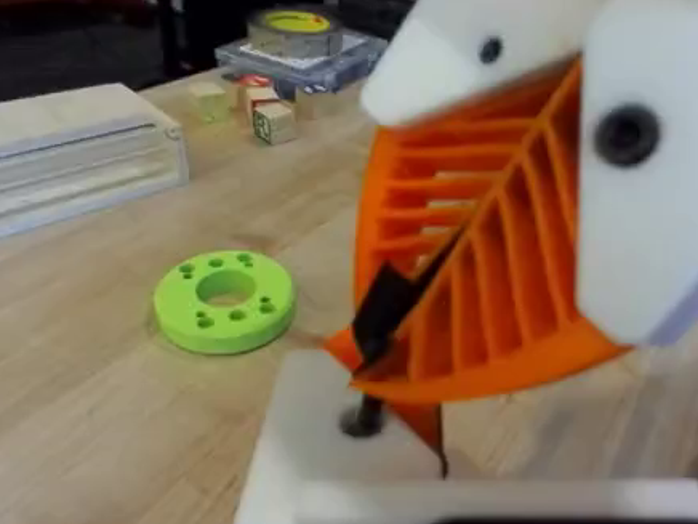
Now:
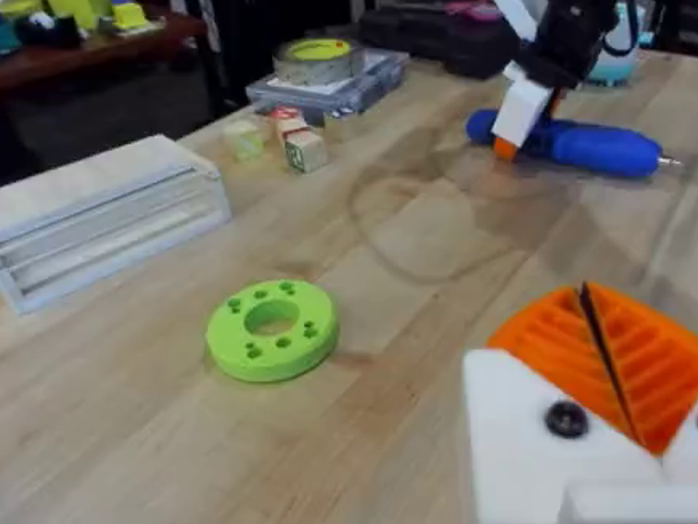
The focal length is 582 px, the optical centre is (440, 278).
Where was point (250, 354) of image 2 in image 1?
[200, 324]
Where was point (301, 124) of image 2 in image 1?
[271, 94]
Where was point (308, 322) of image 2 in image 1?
[264, 298]
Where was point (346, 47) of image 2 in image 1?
[325, 24]
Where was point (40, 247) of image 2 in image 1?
out of view
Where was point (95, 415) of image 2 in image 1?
[21, 371]
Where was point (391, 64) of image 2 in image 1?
[368, 49]
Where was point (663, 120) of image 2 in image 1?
hidden
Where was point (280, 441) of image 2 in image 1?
[225, 416]
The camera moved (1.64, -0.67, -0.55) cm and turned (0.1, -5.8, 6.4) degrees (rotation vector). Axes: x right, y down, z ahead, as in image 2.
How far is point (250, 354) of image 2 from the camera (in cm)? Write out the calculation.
Match in image 1: (200, 324)
Lens distortion: small
Without the rotation = (200, 324) rotated by (-0.1, 5.8, -6.4) degrees = (273, 346)
Shift in x = 273 − 250 = 23 px
Pixels from centre = 273 − 440 = -167 px
Depth = (focal length × move right − pixels from centre × move ahead) / shift = (582 × 1.64 − (-167) × (-0.55)) / 23 = (954.48 − 91.85) / 23 = 862.63 / 23 = 37.5 cm
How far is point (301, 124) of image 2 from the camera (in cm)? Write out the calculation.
Match in image 1: (271, 94)
Lens distortion: small
Without the rotation = (271, 94) rotated by (-0.1, 5.8, -6.4) degrees = (315, 116)
Shift in x = 315 − 301 = 14 px
Pixels from centre = 315 − 440 = -125 px
Depth = (focal length × move right − pixels from centre × move ahead) / shift = (582 × 1.64 − (-125) × (-0.55)) / 14 = (954.48 − 68.75) / 14 = 885.73 / 14 = 63.3 cm
